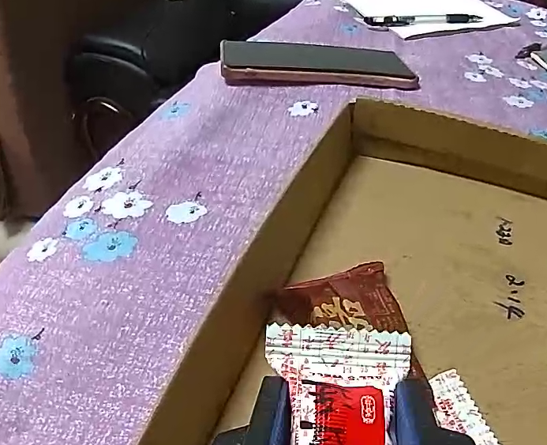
How far is point [113, 416] located from point [134, 16]?
a. 1.323 m
b. 0.677 m
a
what is distance of point [67, 426] to the camera
a. 0.168 m
b. 0.424 m
c. 0.267 m
d. 0.675 m
a
Taking depth into account, what's the distance between point [492, 279] and point [207, 132]?
a. 0.346 m
b. 0.200 m
b
Give the 3D distance separating point [479, 311] and point [546, 62].
a. 0.355 m
b. 0.176 m
c. 0.088 m
a
I'd like the distance from the camera to point [546, 62].
a. 0.422 m
b. 0.234 m
a
Estimate the camera's range to point [134, 16].
a. 0.323 m
b. 1.265 m
c. 0.509 m
d. 0.802 m
b
Is point [207, 132] or point [113, 416] the nearer one?
a. point [113, 416]
b. point [207, 132]
a
In this picture, how far from the camera is point [492, 279]?
a. 0.215 m
b. 0.113 m
a
